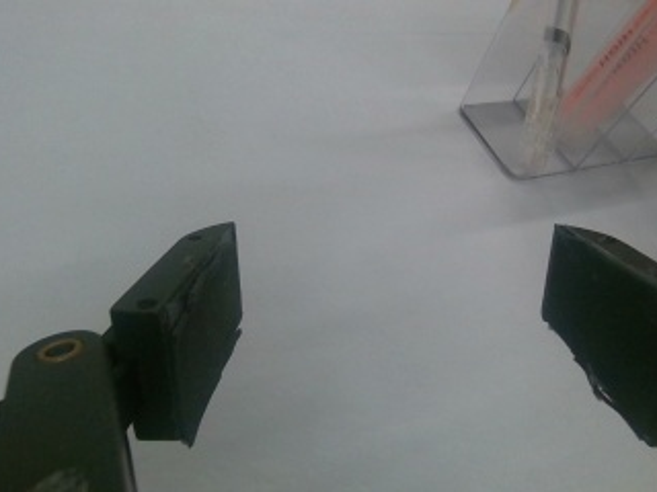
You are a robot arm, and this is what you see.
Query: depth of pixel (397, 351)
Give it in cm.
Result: 15.3 centimeters
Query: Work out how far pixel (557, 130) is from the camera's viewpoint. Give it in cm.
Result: 20.2 centimeters
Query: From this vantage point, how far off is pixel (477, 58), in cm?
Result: 28.6 centimeters
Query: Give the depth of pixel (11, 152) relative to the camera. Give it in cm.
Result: 17.2 centimeters
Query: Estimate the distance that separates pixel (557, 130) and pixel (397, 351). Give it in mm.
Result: 132 millimeters
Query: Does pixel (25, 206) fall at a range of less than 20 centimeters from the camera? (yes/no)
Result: yes
